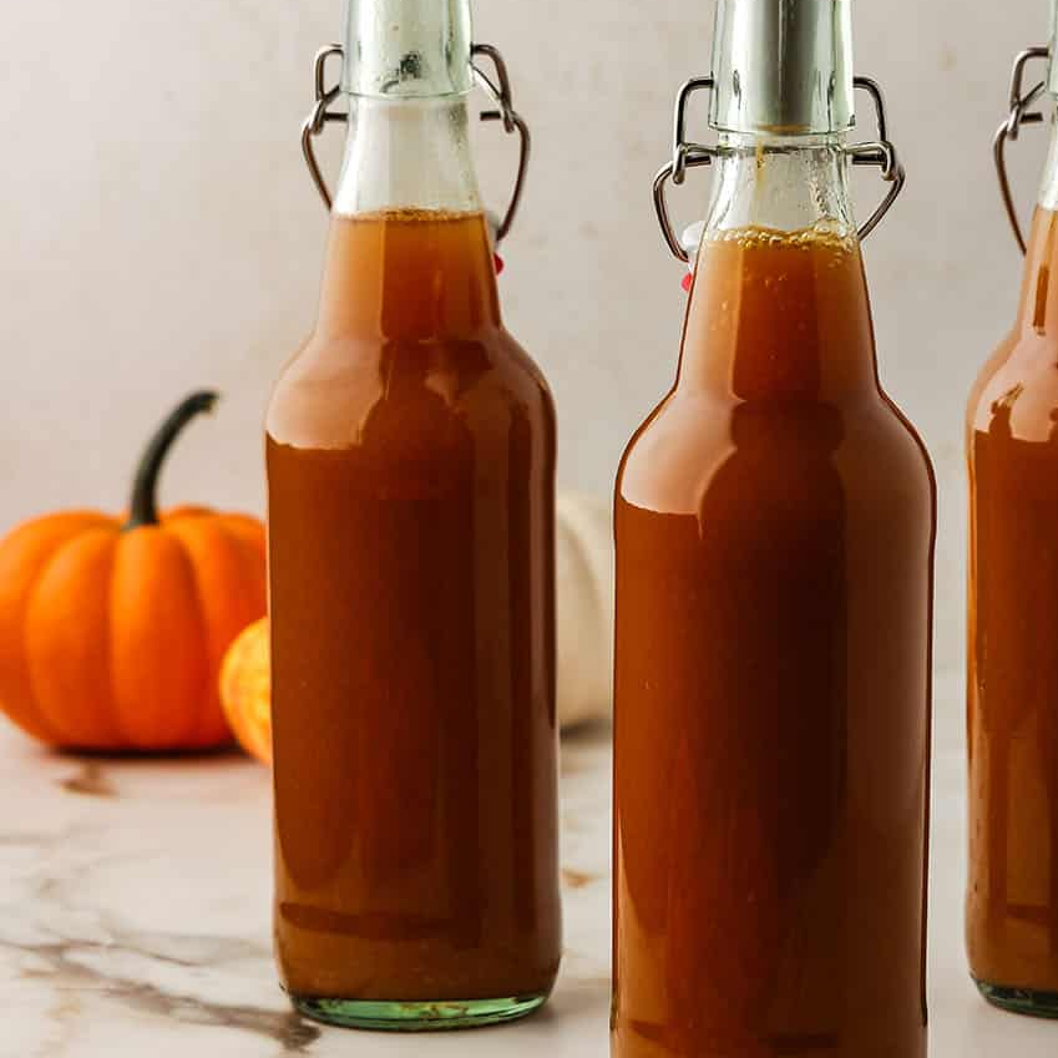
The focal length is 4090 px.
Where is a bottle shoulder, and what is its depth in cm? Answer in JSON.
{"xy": [772, 450], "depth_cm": 88.7}
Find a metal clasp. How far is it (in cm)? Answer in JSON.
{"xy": [707, 156], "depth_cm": 92.5}
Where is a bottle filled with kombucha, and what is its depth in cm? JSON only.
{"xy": [774, 641], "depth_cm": 88.5}
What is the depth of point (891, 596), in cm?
89.5
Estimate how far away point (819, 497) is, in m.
0.88
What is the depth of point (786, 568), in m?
0.88
